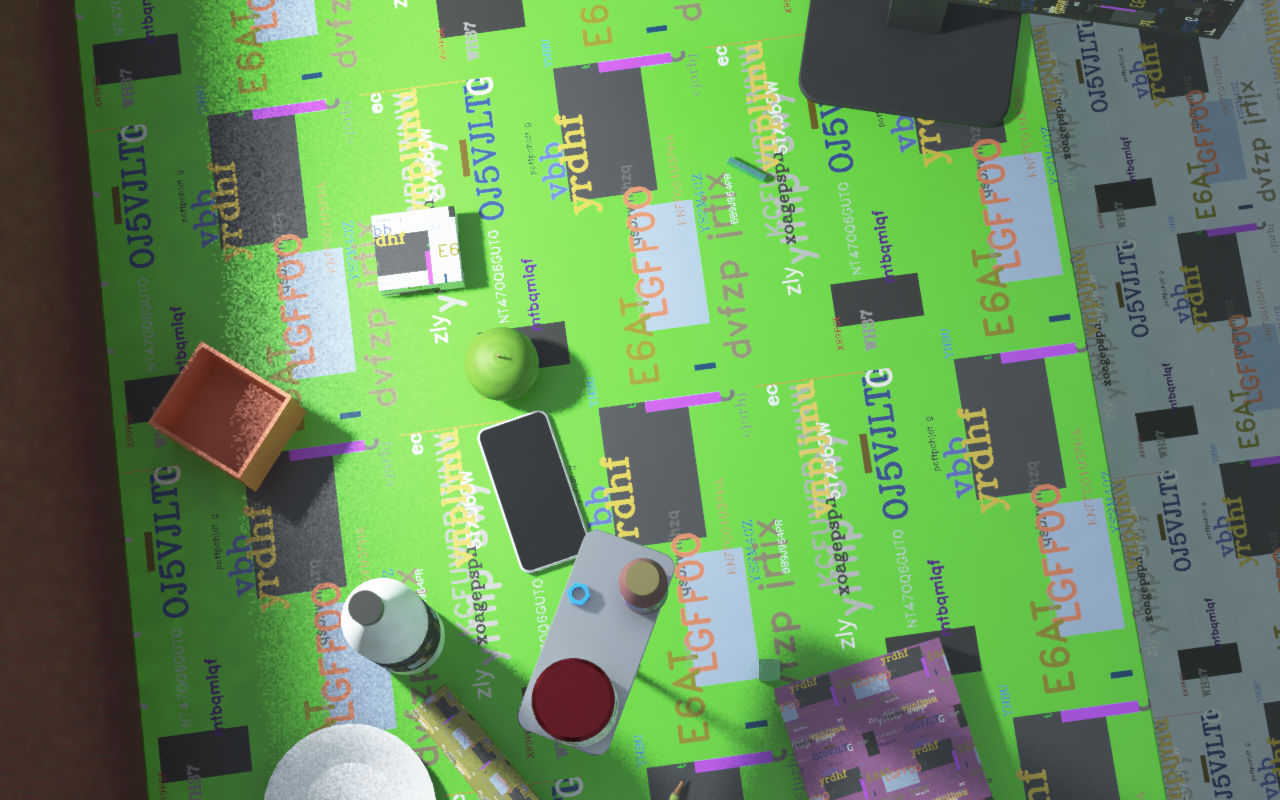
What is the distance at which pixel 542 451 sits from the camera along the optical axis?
7.641ft

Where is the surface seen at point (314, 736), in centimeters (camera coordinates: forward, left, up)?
(226.9, 32.0, -33.1)

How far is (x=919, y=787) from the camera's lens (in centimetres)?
224.2

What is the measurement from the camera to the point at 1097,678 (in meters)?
2.282

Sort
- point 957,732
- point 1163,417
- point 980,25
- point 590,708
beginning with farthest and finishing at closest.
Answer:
point 1163,417 → point 980,25 → point 957,732 → point 590,708

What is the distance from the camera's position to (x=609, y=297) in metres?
2.366

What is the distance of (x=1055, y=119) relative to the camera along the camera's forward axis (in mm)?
3359

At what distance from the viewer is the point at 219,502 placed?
233.5cm

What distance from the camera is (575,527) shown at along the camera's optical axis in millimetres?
2314

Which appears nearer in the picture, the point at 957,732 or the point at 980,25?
the point at 957,732

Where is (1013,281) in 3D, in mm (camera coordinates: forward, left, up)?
(2359, -382, 121)

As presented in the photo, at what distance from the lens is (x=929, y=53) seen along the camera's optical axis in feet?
7.863

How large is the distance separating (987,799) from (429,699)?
1.810 ft

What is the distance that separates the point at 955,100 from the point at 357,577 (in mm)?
785

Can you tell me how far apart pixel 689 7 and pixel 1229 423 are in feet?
4.058

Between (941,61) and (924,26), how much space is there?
41 millimetres
